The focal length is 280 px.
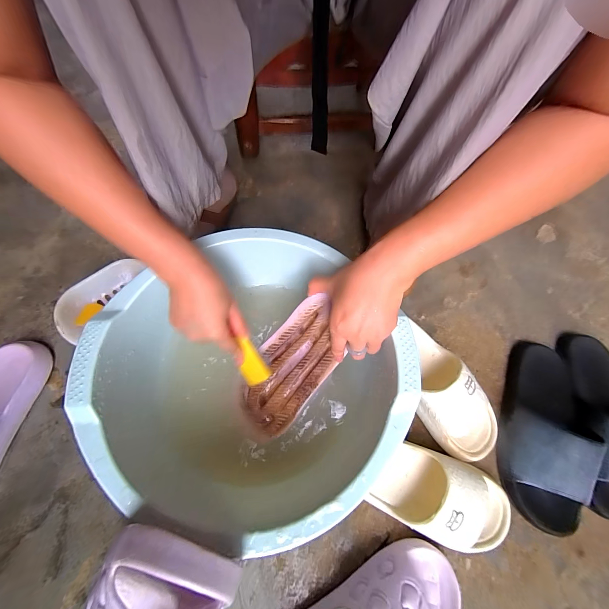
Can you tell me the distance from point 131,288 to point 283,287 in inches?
8.62

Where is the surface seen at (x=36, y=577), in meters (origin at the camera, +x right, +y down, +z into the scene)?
(-0.340, 0.347, 0.351)

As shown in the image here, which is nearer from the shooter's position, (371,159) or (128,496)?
(128,496)

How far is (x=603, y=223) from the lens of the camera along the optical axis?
0.610 m

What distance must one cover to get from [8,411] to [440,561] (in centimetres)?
62.0

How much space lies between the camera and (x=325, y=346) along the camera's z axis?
39.0 centimetres

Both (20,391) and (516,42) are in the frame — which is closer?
(516,42)

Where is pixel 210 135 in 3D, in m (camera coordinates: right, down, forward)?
(-0.120, -0.217, 0.354)

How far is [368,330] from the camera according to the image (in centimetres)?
29.9

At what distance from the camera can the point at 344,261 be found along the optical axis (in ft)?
1.199

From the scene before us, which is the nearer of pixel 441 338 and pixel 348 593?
pixel 348 593

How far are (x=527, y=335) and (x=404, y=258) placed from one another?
0.382 metres

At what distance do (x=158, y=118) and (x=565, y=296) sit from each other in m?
0.705

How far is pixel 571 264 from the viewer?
0.563 m

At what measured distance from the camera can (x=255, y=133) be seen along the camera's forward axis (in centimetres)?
59.0

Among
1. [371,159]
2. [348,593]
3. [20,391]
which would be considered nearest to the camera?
[348,593]

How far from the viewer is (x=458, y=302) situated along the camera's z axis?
1.691ft

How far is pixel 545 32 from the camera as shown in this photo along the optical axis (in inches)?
6.51

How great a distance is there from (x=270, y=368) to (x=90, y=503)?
0.299 m

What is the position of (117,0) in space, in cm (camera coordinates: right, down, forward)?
(-12.2, -19.8, 18.0)

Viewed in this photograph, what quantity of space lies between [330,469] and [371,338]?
0.180 metres

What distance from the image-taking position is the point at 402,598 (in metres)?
0.311

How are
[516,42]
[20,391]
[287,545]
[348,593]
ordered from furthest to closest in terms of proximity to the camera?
[20,391] → [348,593] → [287,545] → [516,42]
